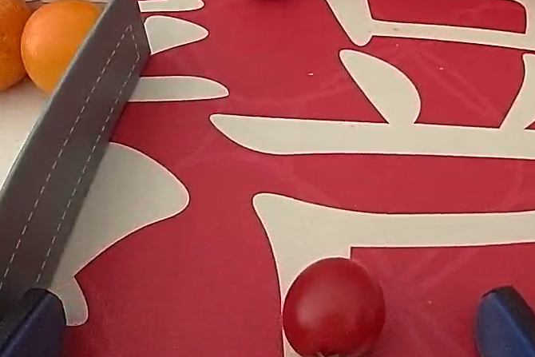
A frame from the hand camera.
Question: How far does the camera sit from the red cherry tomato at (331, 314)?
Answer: 9.5cm.

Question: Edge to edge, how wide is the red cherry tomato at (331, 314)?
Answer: 2.3cm.

